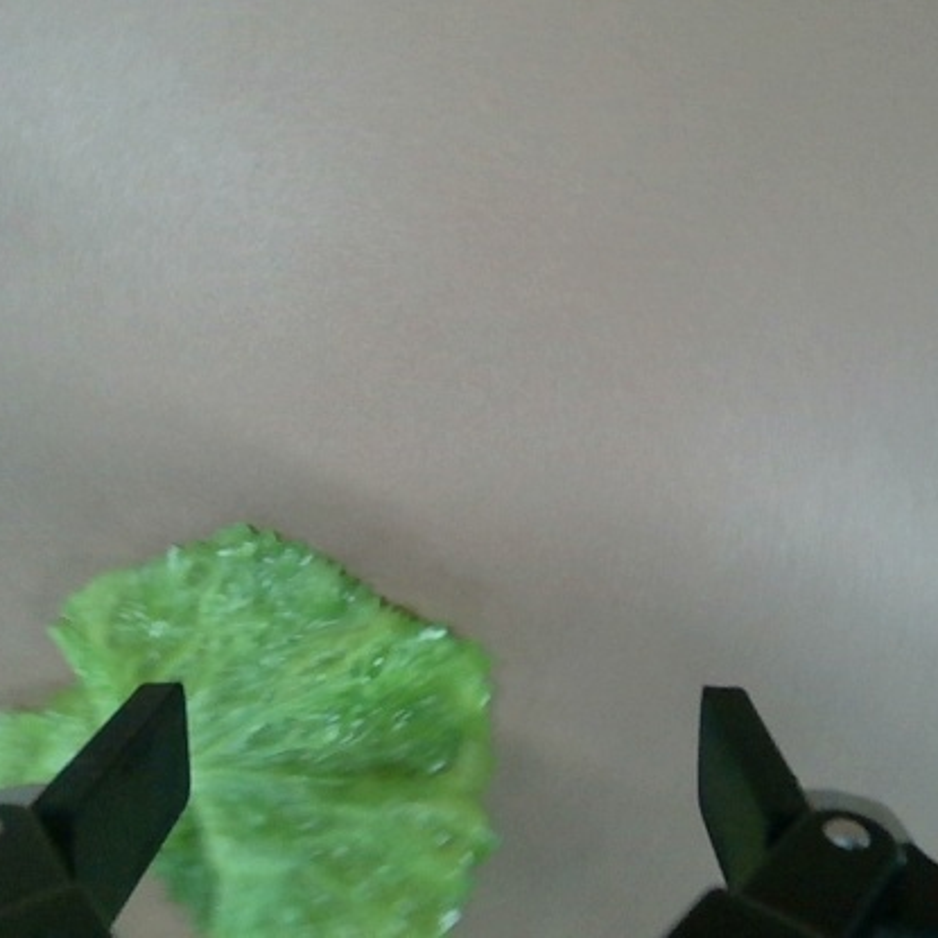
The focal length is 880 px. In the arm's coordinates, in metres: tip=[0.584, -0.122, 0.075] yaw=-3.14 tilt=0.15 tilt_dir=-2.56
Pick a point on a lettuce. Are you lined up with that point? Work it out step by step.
Lettuce: at (301, 726)
Where the gripper would land: (425, 631)
Gap right in the image ≈ -0.033 m
Gap up in the image ≈ -0.023 m
Image right, in the arm's axes = (cos(yaw), sin(yaw)) = (cos(-3.14), sin(-3.14)) = (-1.000, -0.002)
Image up, in the arm's axes = (-sin(yaw), cos(yaw)) = (0.002, -1.000)
Move = gap right × image right + gap up × image up = -0.033 × (-1.000, -0.002) + (-0.023) × (0.002, -1.000) = (0.033, 0.023) m
New position = tip + move = (0.584, -0.122) + (0.033, 0.023) = (0.617, -0.099) m
Distance to move = √(0.033² + 0.023²) = 0.040 m
Lined up (within 0.02 m)? 0.040 ≥ 0.02, so no
